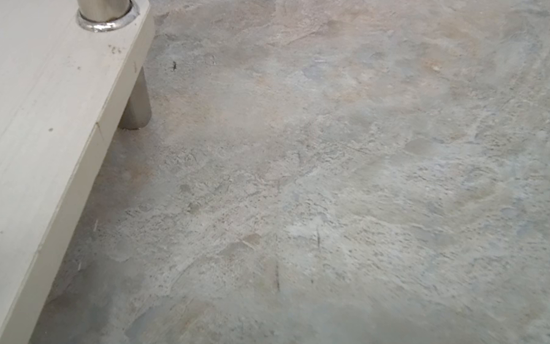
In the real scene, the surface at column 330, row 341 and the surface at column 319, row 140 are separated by 106 millimetres, point to point.
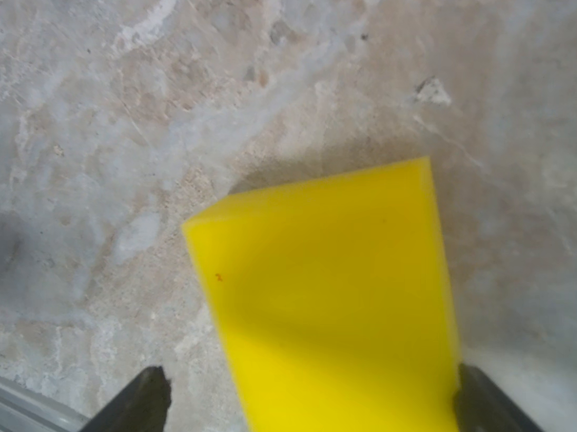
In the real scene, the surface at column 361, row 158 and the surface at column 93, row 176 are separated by 116 millimetres, point to point.
